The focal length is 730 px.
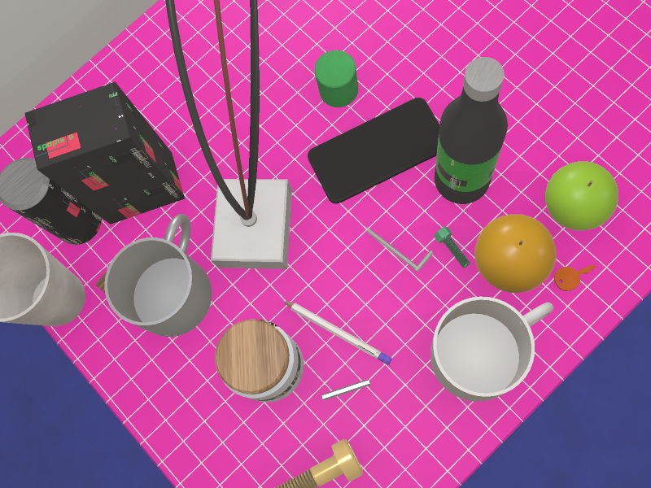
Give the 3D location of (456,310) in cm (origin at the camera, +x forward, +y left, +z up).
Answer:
(69.9, -12.5, -6.3)

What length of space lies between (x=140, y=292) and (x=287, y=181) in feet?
0.655

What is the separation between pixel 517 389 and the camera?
728 mm

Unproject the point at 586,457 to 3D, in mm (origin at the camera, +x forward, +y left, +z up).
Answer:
(1297, -462, -379)

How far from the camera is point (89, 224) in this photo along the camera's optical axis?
2.602 feet

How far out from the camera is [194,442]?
0.747 meters

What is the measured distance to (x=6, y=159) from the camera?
2.808 ft

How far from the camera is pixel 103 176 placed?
70.8 cm

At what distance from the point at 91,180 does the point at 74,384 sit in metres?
0.837

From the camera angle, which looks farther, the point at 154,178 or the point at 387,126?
the point at 387,126

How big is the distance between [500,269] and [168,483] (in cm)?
90.9

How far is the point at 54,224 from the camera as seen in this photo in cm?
74.4

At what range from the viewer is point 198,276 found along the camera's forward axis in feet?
2.420

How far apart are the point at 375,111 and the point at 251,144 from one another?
7.88 inches

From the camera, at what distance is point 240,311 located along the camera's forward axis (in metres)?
0.778

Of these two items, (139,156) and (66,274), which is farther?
(66,274)

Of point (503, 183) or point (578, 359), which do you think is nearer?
point (578, 359)
